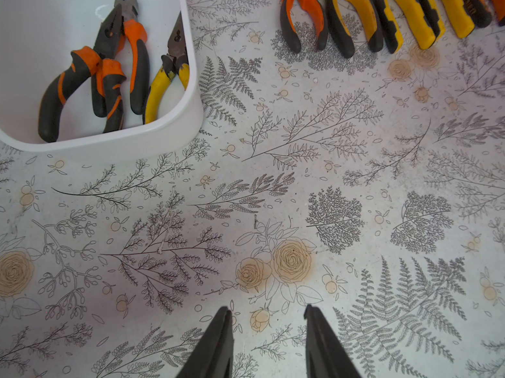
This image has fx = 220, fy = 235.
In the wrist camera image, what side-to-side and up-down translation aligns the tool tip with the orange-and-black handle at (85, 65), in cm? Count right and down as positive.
(-18, -10)
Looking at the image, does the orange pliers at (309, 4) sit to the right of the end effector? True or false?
true
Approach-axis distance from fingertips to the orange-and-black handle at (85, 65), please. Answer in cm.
17
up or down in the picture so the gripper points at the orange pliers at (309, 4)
up
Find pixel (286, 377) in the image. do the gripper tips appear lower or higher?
higher
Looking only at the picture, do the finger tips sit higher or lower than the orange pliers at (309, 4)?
lower
